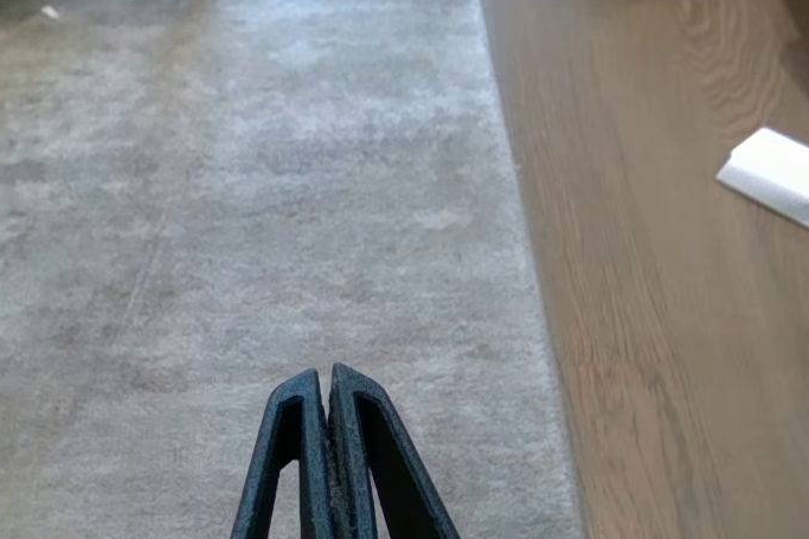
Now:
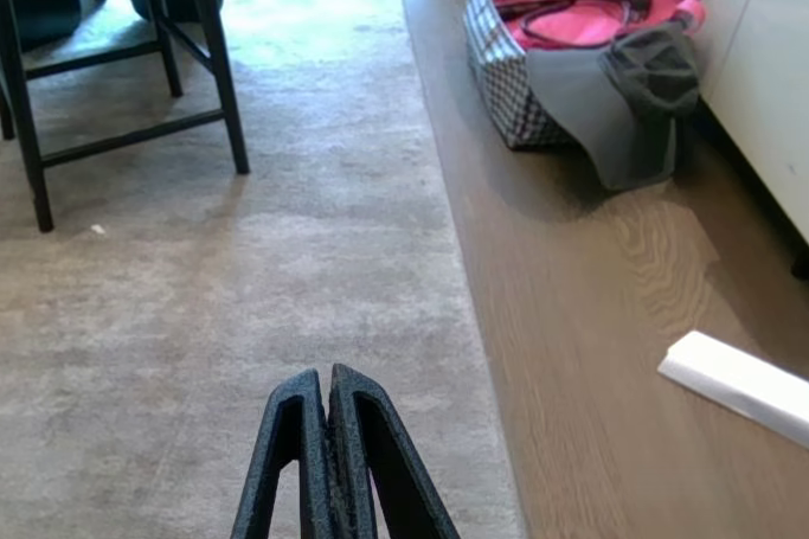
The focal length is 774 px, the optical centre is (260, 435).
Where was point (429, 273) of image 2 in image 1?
[448, 61]
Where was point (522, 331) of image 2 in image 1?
[558, 131]
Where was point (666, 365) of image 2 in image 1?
[727, 171]
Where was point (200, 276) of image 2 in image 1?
[174, 69]
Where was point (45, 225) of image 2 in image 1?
out of view
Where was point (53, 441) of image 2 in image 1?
[7, 271]
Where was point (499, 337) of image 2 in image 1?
[529, 138]
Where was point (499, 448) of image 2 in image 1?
[526, 272]
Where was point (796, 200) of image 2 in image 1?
out of view
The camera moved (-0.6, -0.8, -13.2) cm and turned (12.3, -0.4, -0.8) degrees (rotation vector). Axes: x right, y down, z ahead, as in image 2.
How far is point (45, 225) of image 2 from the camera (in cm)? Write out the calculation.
Match in image 1: out of view, so can't triangulate
Estimated depth ~ 139.5 cm
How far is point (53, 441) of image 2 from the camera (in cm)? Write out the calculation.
Match in image 1: (7, 271)
Lens distortion: small
Without the rotation = (7, 271) rotated by (-12.3, 0.4, 0.8) degrees = (20, 436)
Shift in x = 20 - 53 = -33 px
Pixels from centre = 20 - 260 = -240 px
Depth = (focal length * move right - pixels from centre * move ahead) / shift = (774 * (-0.6) - (-240) * (-13.2)) / (-33) = (-464.4 - 3168) / (-33) = -3632.4 / (-33) = 110.1 cm
